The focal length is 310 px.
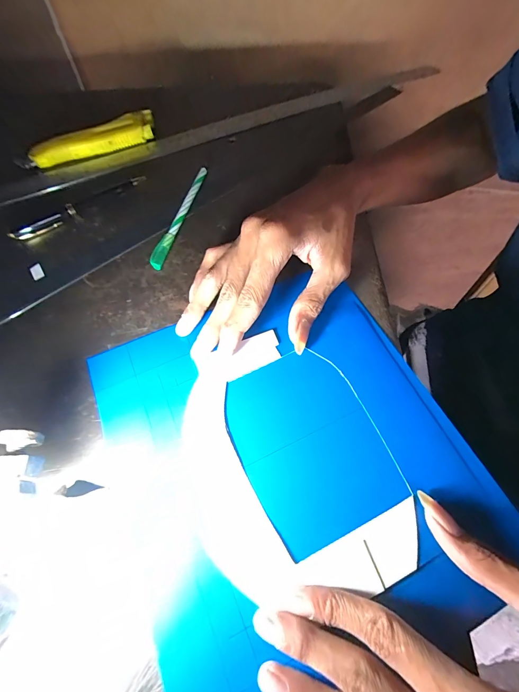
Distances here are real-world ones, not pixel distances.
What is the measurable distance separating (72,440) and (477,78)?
3.054ft

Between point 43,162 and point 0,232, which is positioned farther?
point 43,162

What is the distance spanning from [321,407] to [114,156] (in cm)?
36.3

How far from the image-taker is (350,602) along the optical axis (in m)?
0.149

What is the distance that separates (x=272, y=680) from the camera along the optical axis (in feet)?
0.461

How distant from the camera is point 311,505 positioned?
0.604 feet

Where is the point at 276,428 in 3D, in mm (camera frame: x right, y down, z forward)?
(11, 55, 205)

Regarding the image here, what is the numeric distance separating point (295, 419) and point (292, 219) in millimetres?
135

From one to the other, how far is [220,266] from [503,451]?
0.334 meters

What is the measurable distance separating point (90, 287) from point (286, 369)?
0.594 feet

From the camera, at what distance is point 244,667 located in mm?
148

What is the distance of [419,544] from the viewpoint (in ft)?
0.560

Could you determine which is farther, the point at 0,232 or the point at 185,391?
the point at 0,232

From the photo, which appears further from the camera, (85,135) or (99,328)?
(85,135)

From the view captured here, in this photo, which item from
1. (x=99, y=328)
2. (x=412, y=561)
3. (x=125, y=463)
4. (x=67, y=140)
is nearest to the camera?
(x=412, y=561)

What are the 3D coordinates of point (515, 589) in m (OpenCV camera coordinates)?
(0.116, 0.111, 0.141)

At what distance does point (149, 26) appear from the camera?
54.4 cm

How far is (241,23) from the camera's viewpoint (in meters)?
0.536

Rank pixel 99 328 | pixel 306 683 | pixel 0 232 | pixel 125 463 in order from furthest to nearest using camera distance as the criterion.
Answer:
pixel 0 232, pixel 99 328, pixel 125 463, pixel 306 683

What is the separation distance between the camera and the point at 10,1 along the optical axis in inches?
19.80

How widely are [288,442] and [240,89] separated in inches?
24.80

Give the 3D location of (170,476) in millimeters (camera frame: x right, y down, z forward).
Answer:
(-57, 83, 197)

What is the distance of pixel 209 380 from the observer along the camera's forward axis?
218 millimetres
